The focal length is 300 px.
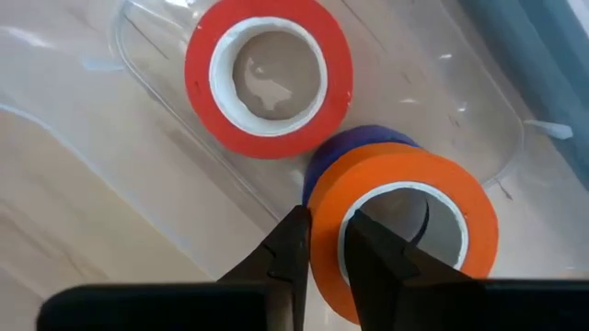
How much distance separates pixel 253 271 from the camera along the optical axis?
6.1cm

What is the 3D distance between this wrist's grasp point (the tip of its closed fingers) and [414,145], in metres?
0.06

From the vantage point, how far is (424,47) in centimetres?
12.7

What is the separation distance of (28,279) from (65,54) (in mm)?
138

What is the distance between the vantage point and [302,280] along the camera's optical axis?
7.6 centimetres

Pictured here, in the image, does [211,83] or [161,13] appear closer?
[211,83]

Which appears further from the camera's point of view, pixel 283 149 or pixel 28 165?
pixel 28 165

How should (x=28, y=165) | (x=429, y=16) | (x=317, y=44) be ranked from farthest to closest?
1. (x=28, y=165)
2. (x=429, y=16)
3. (x=317, y=44)

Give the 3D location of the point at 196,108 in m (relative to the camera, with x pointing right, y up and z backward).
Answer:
(-0.038, 0.022, -0.111)

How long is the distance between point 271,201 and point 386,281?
0.10 meters

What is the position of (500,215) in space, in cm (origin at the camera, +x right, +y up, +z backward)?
(10.3, -2.5, -15.1)

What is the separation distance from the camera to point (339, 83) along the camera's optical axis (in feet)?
0.35

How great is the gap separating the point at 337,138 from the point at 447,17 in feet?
0.22

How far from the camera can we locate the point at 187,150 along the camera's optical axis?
0.488 feet

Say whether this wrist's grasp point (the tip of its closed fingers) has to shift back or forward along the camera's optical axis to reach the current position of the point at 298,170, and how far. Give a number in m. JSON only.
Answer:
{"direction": "forward", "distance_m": 0.039}

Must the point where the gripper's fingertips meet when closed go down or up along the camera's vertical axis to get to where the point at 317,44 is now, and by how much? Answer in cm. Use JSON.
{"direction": "up", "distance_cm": 6.1}

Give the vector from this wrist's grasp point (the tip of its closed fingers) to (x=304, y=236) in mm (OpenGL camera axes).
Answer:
(-9, 0, 30)

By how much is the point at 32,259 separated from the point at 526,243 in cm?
27.8

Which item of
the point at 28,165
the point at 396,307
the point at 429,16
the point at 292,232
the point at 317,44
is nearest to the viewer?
the point at 396,307

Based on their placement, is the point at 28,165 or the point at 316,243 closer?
the point at 316,243

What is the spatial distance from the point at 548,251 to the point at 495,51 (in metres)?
0.11

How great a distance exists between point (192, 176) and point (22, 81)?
9.2cm

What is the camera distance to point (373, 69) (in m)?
0.13

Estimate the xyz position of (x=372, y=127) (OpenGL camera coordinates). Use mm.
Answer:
(34, 18, -135)

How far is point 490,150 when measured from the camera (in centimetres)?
14.0

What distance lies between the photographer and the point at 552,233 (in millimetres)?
152

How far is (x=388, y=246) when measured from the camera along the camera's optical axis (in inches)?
2.85
